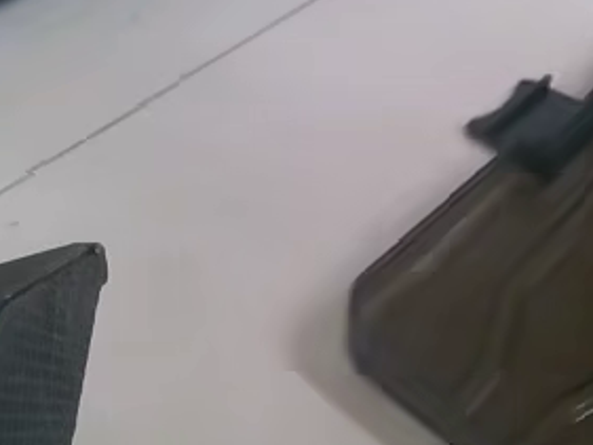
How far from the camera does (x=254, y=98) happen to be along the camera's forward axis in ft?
0.851

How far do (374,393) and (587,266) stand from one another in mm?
64

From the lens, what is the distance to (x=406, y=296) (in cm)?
19.7

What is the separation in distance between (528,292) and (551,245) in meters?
0.017

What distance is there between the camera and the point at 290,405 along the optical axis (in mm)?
186

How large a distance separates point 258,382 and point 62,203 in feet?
0.259

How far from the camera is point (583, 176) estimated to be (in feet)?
0.744

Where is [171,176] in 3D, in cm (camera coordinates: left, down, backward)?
(3.5, -1.3, -23.5)

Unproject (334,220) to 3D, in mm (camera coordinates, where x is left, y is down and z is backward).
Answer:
(-10, -1, -224)

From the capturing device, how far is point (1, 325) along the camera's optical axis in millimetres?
74

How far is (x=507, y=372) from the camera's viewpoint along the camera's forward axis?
18.3 centimetres

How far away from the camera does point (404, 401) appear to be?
0.597ft

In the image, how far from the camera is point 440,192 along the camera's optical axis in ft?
0.759

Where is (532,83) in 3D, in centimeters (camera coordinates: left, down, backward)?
(-7.2, -4.3, -25.3)

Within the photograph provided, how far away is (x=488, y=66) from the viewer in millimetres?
272

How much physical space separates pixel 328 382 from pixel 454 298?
3.6 centimetres

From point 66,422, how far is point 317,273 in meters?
0.125

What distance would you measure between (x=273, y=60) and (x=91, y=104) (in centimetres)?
6.0
